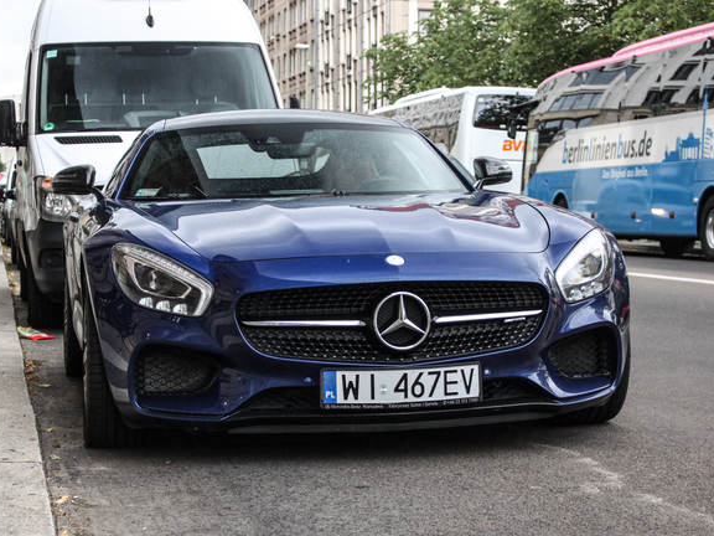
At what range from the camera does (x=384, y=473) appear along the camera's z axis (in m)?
4.36

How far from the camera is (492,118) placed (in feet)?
104

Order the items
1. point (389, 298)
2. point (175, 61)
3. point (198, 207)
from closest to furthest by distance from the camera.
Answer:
1. point (389, 298)
2. point (198, 207)
3. point (175, 61)

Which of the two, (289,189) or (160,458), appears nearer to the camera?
(160,458)

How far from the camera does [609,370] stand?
481cm

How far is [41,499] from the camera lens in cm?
392

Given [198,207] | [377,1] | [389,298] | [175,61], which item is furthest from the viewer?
[377,1]

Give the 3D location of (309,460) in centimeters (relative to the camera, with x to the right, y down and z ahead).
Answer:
(-17, 70, 457)

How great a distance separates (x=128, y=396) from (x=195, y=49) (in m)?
6.68

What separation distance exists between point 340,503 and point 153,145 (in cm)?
267

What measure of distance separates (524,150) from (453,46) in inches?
541

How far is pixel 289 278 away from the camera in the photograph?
14.4 feet

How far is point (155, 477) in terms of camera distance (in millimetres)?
4371

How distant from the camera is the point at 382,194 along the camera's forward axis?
5.64 metres

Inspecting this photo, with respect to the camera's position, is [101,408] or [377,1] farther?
[377,1]

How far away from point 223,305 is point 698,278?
11876 millimetres

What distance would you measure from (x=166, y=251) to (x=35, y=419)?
1.18 m

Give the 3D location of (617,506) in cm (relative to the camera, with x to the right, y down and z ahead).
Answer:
(80, 73, 386)

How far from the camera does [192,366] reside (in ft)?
14.6

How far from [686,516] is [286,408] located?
1.42m

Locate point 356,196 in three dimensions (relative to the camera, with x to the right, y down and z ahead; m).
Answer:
(0.00, -0.31, 5.50)

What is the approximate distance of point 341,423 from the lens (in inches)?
175

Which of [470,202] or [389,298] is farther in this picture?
[470,202]
